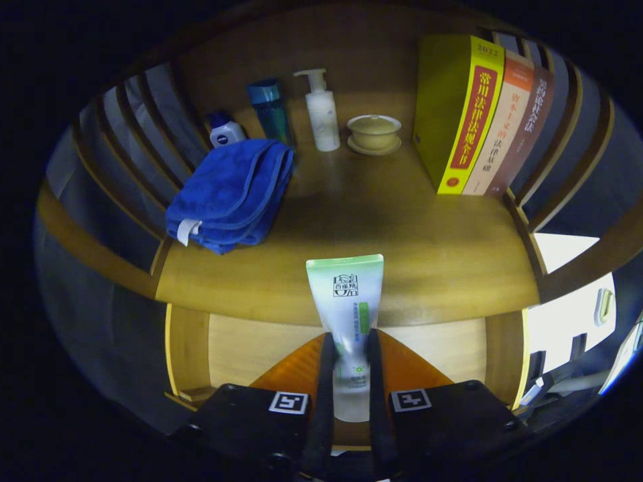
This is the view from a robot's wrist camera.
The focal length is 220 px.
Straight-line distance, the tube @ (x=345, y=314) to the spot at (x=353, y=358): four centimetres.
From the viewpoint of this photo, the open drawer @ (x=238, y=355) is thirty-one centimetres away.
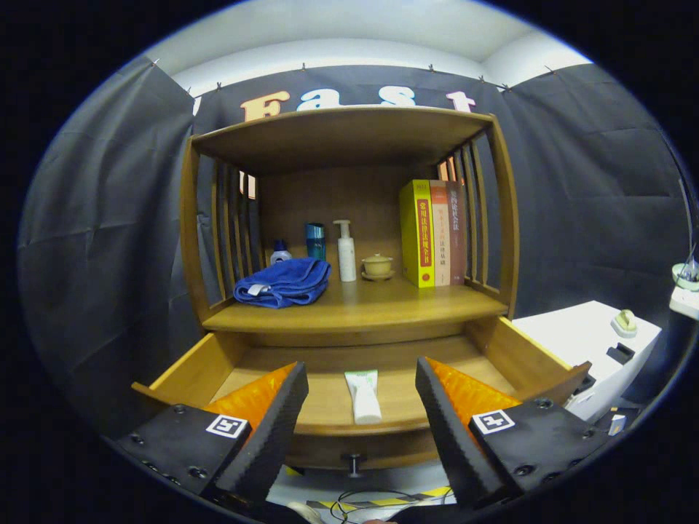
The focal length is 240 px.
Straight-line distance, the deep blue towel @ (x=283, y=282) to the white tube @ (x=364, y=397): twenty-nine centimetres.
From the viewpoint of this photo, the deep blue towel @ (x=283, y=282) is forty-seven centimetres away.
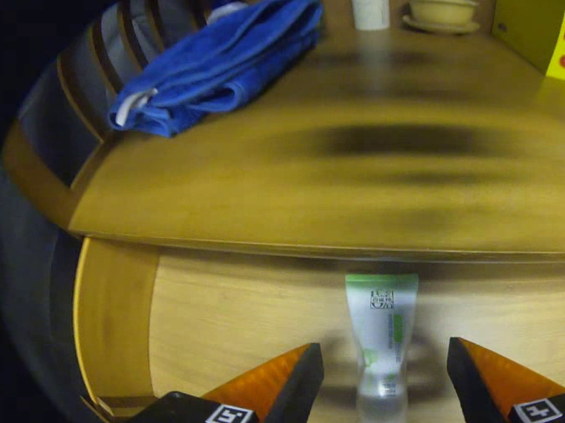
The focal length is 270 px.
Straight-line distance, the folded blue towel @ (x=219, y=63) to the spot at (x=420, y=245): nineteen centimetres.
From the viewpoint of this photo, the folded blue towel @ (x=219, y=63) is seventeen centimetres away.
